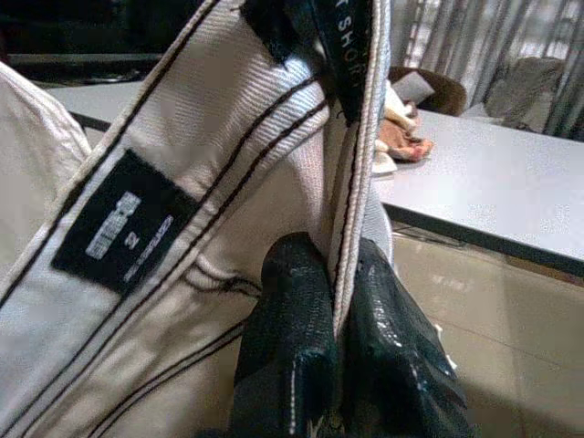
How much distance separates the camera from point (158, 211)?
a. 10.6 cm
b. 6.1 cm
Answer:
a.
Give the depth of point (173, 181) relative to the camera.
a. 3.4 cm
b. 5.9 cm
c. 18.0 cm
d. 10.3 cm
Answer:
d.
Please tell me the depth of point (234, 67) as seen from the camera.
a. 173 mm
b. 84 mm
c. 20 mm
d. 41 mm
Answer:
b.
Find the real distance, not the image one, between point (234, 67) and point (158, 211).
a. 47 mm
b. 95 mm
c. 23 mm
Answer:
a.
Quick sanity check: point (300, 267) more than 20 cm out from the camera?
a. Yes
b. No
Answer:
b.
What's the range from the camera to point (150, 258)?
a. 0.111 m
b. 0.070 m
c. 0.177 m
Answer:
a.
